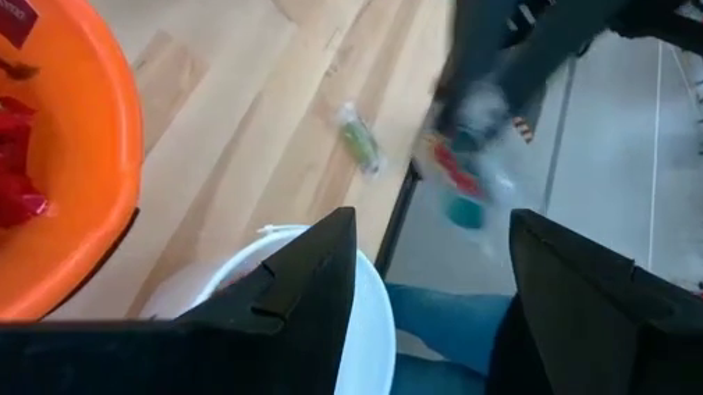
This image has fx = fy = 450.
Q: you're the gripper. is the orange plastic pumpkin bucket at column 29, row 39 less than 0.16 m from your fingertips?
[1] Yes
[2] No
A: [2] No
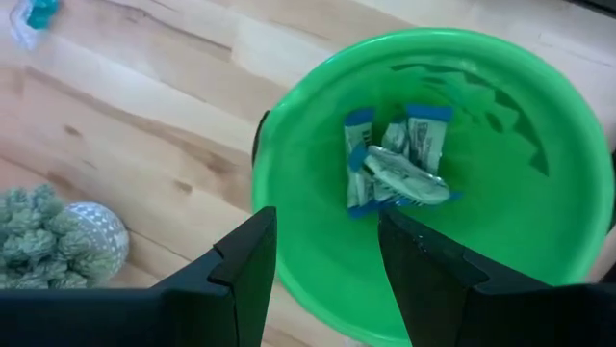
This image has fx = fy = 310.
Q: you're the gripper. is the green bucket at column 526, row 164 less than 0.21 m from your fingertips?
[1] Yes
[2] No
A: [1] Yes
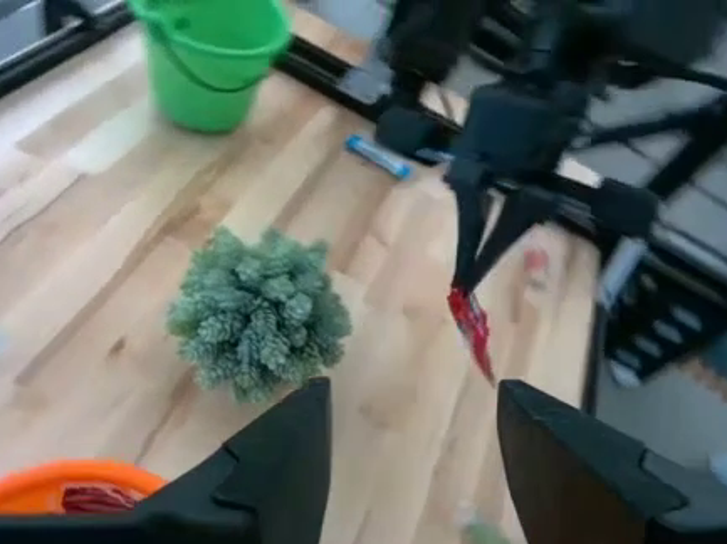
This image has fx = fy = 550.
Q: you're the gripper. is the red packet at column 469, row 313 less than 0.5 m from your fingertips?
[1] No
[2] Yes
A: [2] Yes
